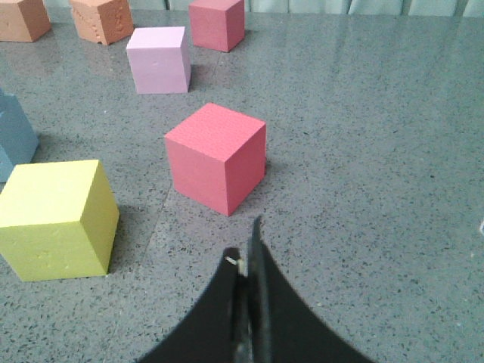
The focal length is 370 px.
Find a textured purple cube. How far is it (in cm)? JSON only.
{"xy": [159, 57], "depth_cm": 43.2}
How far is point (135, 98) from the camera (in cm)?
45.8
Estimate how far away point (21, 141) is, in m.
0.360
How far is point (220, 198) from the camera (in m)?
0.302
